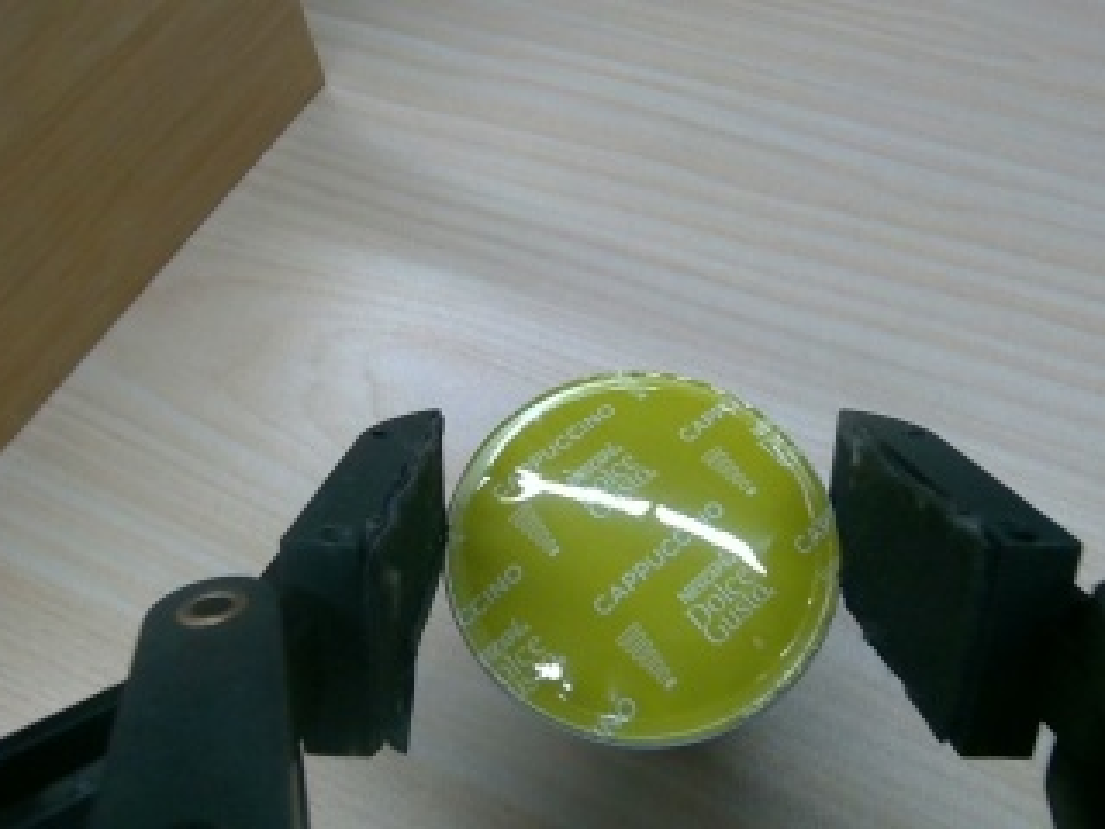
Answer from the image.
Q1. What's the z-distance of the yellow-green cappuccino capsule at (x=640, y=557) from the camera?
[A] 53 millimeters [B] 89 millimeters
A1. [B] 89 millimeters

Q2. Is the yellow-green cappuccino capsule at (x=640, y=557) small enough across to fit a 20 millimeters opening?
[A] Yes [B] No
A2. [B] No

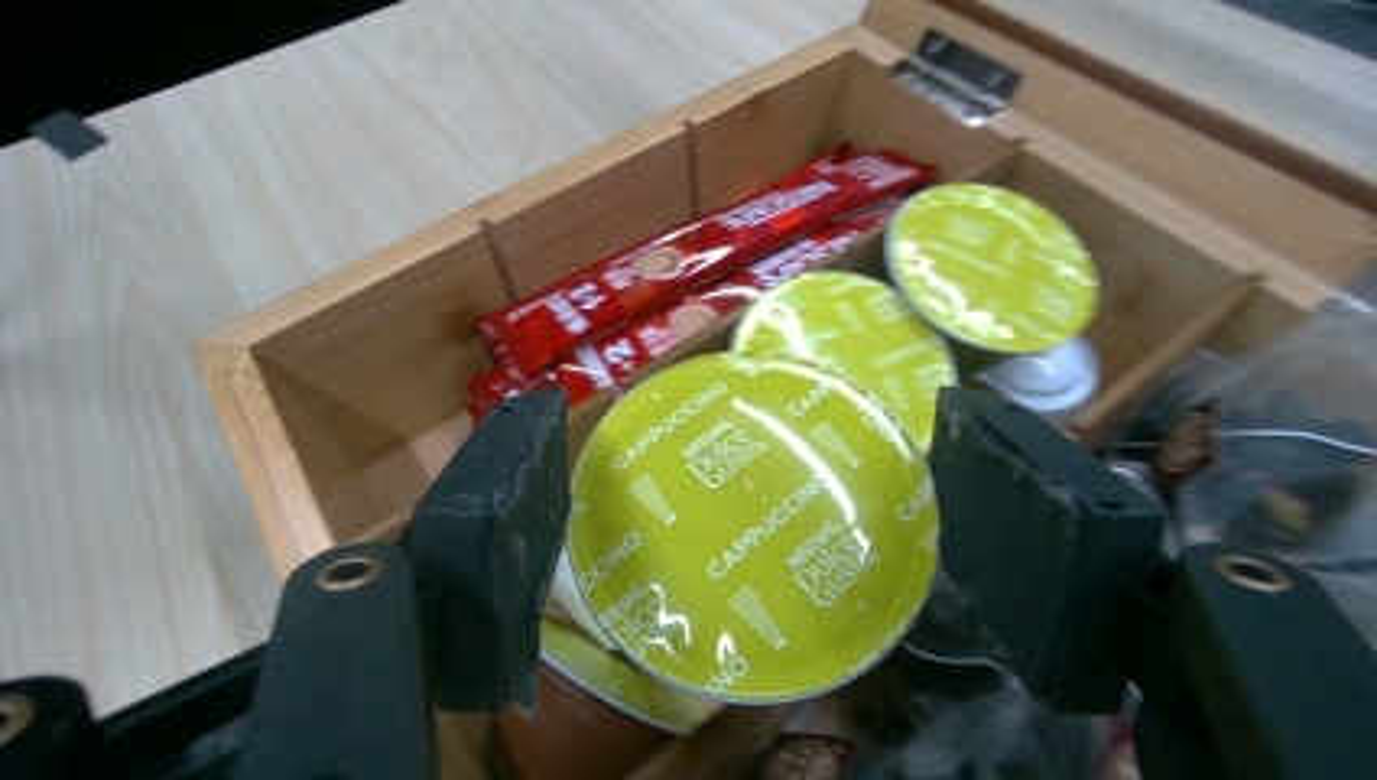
Q3. What's the z-distance of the lid at (x=751, y=518) from the camera?
[A] 94 millimeters [B] 48 millimeters [C] 183 millimeters [D] 357 millimeters
A3. [A] 94 millimeters

Q4. Is the lid at (x=751, y=518) small enough across to fit a 96 millimeters opening?
[A] Yes [B] No
A4. [A] Yes

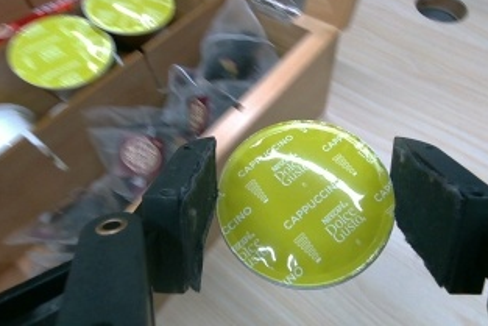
Q5. What's the z-distance of the lid at (x=304, y=203) from the camera?
[A] 93 millimeters [B] 65 millimeters [C] 186 millimeters [D] 131 millimeters
A5. [A] 93 millimeters

